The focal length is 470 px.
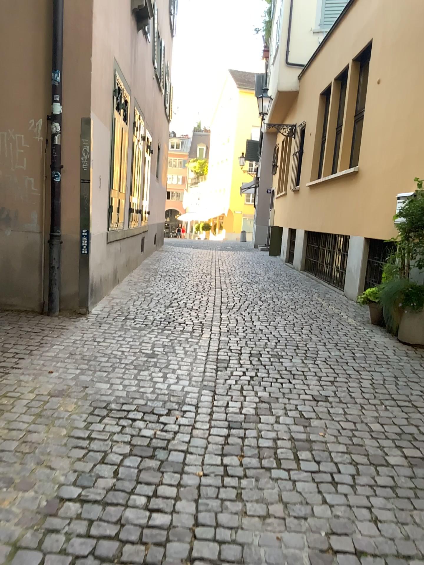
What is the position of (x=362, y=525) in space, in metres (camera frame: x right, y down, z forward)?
(0.61, 1.01, 1.91)

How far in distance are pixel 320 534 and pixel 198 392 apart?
150 centimetres

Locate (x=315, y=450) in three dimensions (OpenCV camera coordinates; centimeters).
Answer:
(56, 93, 252)

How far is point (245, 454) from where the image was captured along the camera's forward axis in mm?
2445

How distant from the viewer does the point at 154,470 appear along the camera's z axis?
2.24m

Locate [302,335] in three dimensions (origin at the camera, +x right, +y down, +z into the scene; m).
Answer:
(0.94, 0.61, 4.84)

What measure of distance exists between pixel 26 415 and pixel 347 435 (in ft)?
6.04

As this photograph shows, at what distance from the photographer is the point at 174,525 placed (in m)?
1.86

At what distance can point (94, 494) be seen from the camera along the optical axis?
200cm

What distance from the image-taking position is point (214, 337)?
4.59 m

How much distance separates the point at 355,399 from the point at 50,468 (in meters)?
2.05

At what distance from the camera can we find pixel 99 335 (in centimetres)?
434

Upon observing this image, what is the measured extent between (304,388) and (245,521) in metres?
1.62

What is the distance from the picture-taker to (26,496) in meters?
1.96

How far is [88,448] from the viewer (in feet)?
7.83

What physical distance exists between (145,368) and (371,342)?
2.43m

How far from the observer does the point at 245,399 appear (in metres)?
3.18
